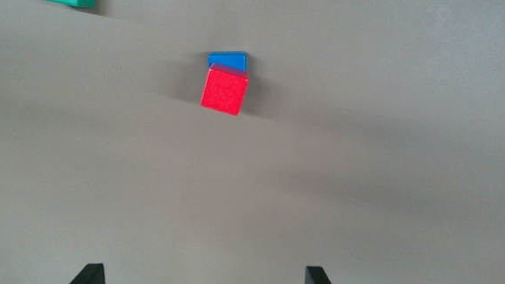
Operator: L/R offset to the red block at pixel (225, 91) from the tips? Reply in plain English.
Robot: About 7mm right, I think.
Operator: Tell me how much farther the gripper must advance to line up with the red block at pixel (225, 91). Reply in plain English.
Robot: Estimated 268mm.
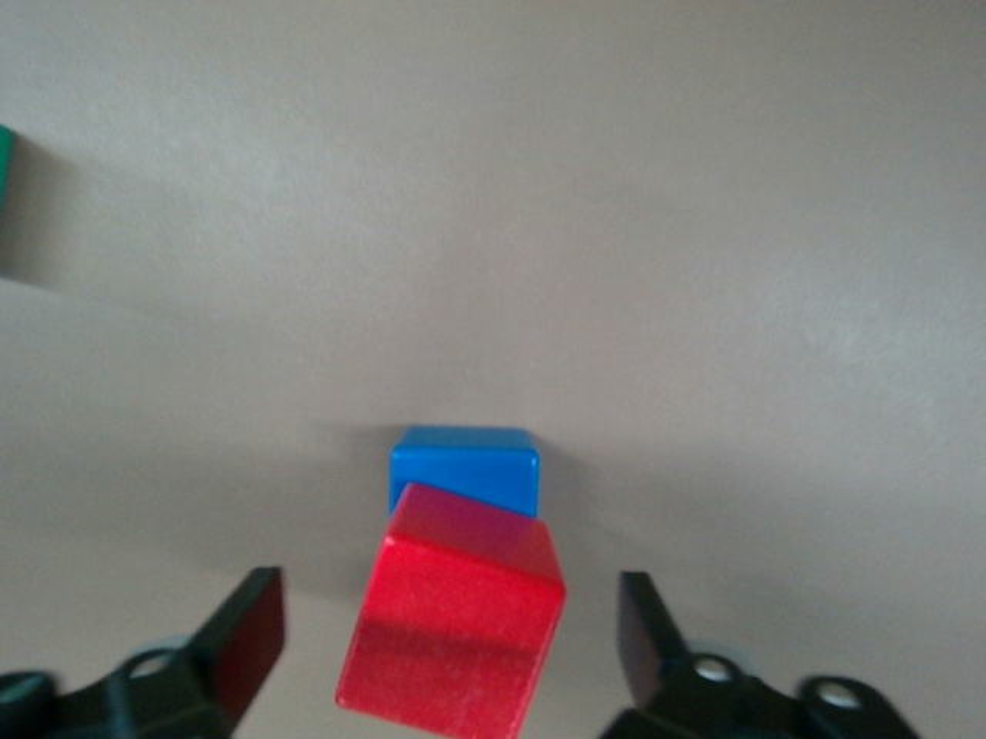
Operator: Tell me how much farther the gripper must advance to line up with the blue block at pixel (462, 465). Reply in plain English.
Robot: Estimated 38mm.
